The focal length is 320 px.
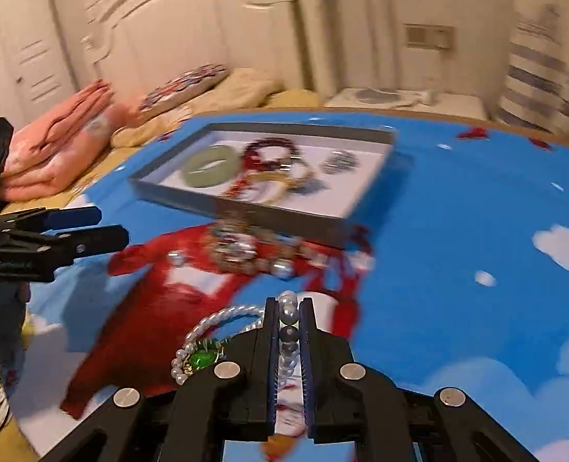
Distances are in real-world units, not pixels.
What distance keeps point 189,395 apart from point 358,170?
1.020 ft

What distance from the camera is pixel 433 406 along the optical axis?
0.213 feet

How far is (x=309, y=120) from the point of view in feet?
1.534

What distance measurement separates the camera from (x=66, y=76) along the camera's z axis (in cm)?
176.4

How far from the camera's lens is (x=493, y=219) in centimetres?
24.5

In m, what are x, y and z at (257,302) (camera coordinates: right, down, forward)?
(-0.020, 0.052, 0.230)

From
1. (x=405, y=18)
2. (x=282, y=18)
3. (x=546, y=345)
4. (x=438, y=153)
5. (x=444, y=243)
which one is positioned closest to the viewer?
(x=546, y=345)

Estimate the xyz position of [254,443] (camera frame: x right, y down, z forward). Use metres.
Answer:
(-0.017, 0.119, 0.150)

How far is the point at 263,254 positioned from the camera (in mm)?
264

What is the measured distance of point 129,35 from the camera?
132.9 cm

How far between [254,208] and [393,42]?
989 millimetres

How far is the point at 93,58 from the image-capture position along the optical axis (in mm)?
1548

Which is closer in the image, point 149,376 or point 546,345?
point 546,345

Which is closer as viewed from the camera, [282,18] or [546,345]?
[546,345]

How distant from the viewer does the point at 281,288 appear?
9.34 inches

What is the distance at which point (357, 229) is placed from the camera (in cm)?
27.0

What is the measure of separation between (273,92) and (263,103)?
0.097 metres

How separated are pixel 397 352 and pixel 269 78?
1.174m

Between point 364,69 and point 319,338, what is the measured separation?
45.81 inches

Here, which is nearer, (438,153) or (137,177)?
(438,153)

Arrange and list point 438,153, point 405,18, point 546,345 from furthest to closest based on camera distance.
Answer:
point 405,18 → point 438,153 → point 546,345

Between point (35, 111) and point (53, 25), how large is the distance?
2.195 ft

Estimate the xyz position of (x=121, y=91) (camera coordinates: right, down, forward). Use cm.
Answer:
(-99.2, -84.5, 163.2)
